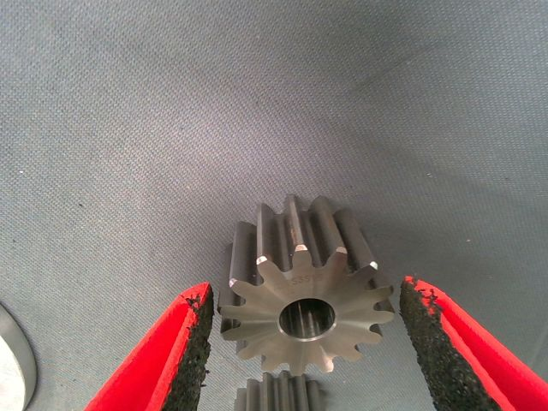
Is the larger gear at pixel (305, 290) nearer the camera than the dark gear at pixel (279, 396), or is it the reverse? the larger gear
What's the grasp width for the larger gear at pixel (305, 290)? 3.8cm
So how far is the dark gear at pixel (279, 396) from the larger gear at pixel (305, 290)? 8.1cm
